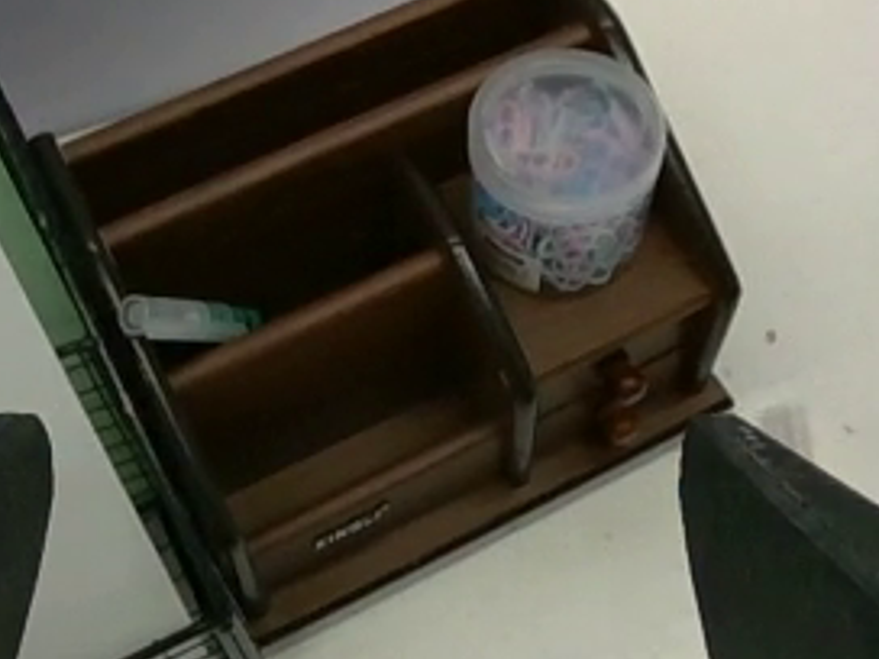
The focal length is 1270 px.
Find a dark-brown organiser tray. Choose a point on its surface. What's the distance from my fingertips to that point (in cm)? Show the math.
Where the fingertips would meet: at (360, 438), depth ≈ 14.9 cm
Dark-brown organiser tray: at (412, 398), depth ≈ 46.1 cm
Forward = object depth − fingertip depth = 46.1 − 14.9 = 31.2 cm
Right of the fingertips ≈ 0.7 cm
Down from the fingertips ≈ 2.0 cm
Distance = √(forward² + right² + down²) = √(31.2² + 0.7² + 2.0²) = 31.3 cm
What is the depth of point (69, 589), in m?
0.339
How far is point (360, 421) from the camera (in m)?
0.455
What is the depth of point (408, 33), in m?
0.417
